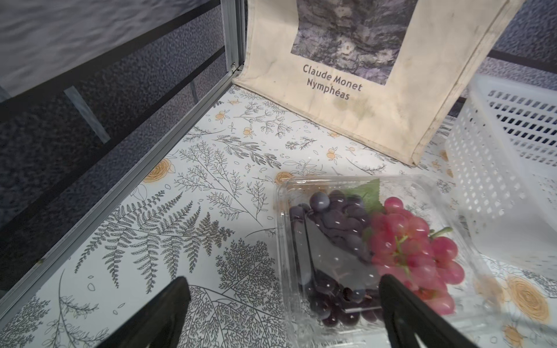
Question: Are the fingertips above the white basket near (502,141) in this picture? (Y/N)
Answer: N.

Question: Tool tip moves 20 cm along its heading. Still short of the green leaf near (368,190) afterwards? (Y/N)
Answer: N

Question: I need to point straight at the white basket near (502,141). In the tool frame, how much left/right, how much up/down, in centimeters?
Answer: Go 22.4 cm to the right and 2.5 cm up.

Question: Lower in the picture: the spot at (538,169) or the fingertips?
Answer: In the picture, the fingertips appear lower than the spot at (538,169).

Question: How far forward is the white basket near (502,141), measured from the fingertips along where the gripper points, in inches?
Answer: 5.0 in from the fingertips.

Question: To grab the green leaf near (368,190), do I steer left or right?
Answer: The answer is right.

